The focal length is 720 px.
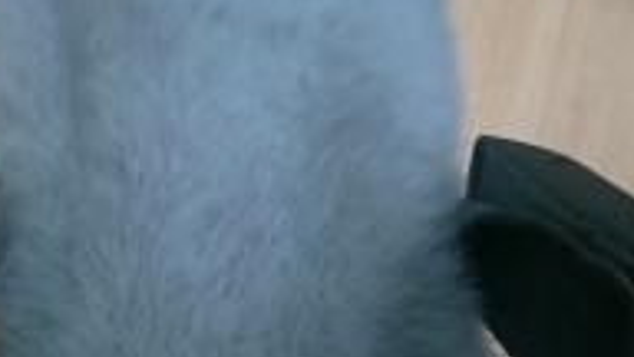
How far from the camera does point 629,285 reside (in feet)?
0.264

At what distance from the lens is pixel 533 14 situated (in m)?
0.247

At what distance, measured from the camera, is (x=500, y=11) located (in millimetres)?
243

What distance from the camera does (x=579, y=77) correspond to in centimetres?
24.3

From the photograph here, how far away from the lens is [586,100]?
0.240 metres

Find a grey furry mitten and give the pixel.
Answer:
(222, 180)

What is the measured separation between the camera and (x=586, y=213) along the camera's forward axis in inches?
3.54
